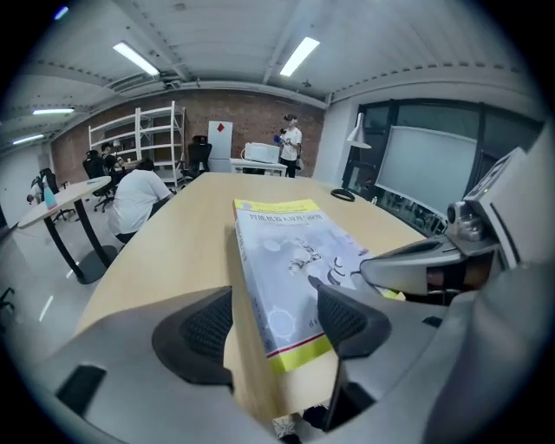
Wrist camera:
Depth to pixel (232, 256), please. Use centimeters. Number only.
21.1

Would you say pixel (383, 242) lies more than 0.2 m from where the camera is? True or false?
True.

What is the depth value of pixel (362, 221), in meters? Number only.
0.430

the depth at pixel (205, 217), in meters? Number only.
0.306

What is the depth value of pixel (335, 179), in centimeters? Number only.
297.9

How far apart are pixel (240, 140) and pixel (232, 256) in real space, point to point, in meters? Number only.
3.711

